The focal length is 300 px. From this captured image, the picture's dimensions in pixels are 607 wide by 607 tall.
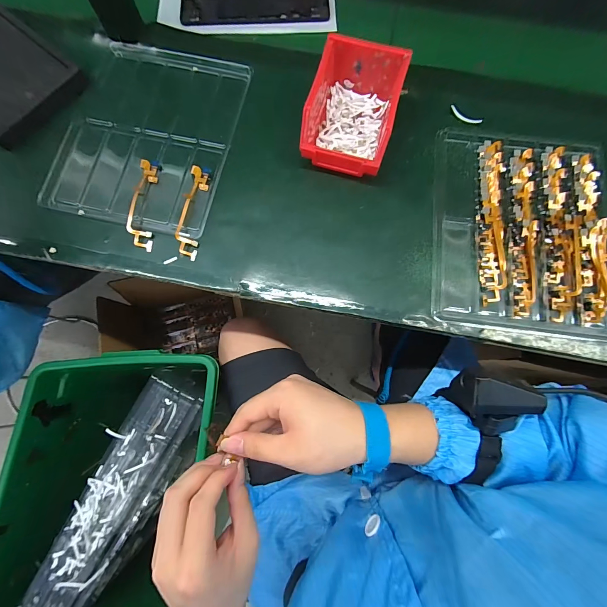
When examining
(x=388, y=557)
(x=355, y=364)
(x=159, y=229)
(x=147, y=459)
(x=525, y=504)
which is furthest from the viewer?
(x=355, y=364)

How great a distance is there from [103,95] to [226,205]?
10.45 inches

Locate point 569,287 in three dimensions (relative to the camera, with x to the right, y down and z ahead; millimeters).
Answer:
(328, -20, 372)

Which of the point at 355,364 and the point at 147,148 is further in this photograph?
the point at 355,364

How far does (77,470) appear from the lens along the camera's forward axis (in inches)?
23.24

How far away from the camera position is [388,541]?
0.256m

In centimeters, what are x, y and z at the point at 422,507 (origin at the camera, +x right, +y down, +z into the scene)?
(11.2, 19.2, 28.4)

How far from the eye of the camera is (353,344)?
1070 millimetres

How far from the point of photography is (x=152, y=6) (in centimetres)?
49.7

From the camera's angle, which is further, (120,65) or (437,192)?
(120,65)

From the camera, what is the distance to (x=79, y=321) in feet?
3.716

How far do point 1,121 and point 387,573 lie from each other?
713mm

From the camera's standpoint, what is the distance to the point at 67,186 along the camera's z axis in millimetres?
410

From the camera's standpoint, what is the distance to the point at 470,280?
1.234ft

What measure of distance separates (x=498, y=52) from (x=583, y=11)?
178mm

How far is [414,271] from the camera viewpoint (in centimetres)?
38.4

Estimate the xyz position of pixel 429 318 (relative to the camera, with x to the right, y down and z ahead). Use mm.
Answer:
(155, 19, 370)

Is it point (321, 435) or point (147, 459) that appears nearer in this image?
point (321, 435)

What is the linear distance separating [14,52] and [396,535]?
0.807 meters

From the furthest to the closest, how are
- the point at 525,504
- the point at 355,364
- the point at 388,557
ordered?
the point at 355,364, the point at 388,557, the point at 525,504

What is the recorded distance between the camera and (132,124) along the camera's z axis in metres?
0.435

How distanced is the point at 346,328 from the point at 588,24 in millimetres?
861

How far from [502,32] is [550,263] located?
0.429 meters
